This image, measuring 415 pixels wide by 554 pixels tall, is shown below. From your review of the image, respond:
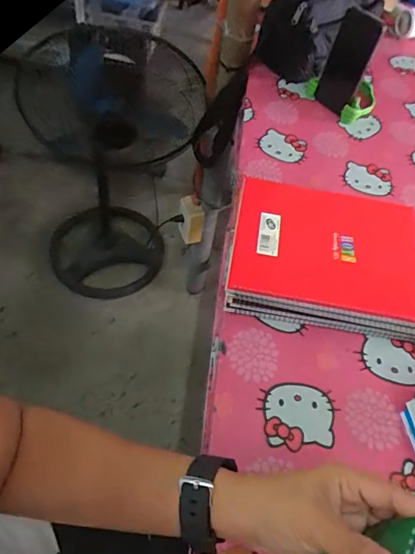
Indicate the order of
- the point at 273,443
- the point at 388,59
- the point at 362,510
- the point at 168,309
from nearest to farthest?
the point at 362,510
the point at 273,443
the point at 388,59
the point at 168,309

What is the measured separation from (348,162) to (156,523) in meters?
0.622

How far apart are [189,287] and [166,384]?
36.1cm

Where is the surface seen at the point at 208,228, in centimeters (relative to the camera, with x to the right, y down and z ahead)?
(0.2, -14.0, 123.4)

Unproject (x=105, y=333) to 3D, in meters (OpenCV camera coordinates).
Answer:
(-0.379, 0.212, 1.615)

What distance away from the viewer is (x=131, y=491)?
1.073 feet

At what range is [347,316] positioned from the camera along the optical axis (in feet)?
1.722

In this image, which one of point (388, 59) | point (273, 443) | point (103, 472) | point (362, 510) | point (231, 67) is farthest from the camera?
point (388, 59)

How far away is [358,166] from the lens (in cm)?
72.8

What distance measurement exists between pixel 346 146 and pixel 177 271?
38.06 inches

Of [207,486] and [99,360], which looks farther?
[99,360]

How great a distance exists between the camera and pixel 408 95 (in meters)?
0.859

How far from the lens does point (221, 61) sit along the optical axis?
832 millimetres

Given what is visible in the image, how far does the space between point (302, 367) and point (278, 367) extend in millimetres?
29

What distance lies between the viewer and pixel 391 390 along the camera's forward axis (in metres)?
0.511

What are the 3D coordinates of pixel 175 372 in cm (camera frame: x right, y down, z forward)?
(-11.4, 34.6, 155.7)

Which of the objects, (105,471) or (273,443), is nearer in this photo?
(105,471)

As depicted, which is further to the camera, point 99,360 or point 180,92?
point 99,360

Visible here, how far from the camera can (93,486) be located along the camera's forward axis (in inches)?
12.97

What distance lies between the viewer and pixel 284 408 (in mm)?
488

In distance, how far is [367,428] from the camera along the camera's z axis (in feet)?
1.587

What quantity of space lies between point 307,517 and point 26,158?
6.239ft

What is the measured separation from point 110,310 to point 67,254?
0.260 m
